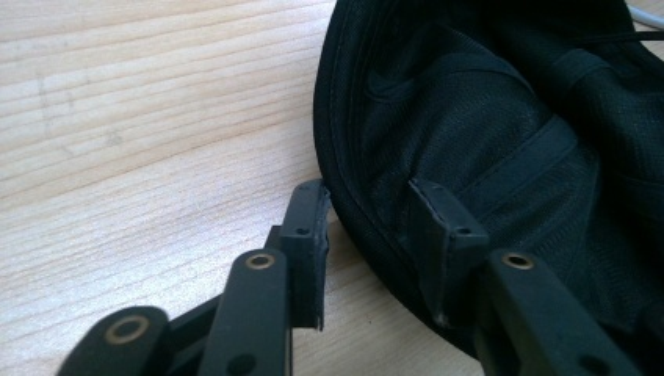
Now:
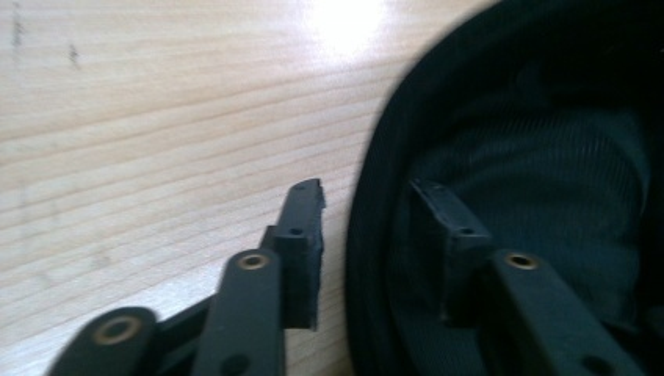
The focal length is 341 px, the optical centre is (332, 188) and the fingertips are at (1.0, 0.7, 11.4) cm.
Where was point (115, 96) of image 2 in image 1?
[117, 4]
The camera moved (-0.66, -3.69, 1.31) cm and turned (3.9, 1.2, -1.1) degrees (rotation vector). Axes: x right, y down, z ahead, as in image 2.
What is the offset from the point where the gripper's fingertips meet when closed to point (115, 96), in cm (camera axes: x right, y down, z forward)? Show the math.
Match in image 1: (117, 4)
Lens distortion: small
Without the rotation = (117, 4) rotated by (-3.9, -1.2, 1.1) degrees = (118, 27)
Shift in y = 27 - 96 = -69 px
Pixels from centre = 27 - 188 = -161 px
Depth = (focal length × move down - pixels from centre × move ahead) / shift = (341 × (-3.69) - (-161) × 1.31) / (-69) = (-1258.29 - (-210.91)) / (-69) = -1047.38 / (-69) = 15.2 cm
Right of the camera = (x - centre x) × depth / focal length = (115 - 332) × 15.2 / 341 = -9.7 cm
Down from the camera = (y - centre y) × depth / focal length = (96 - 188) × 15.2 / 341 = -4.1 cm
From the fingertips = (right, down, depth) - fingertips = (-9.7, -4.1, 15.2) - (1.0, 0.7, 11.4) = (-10.7, -4.8, 3.8) cm
If I closed now, would that point be between the fingertips? no
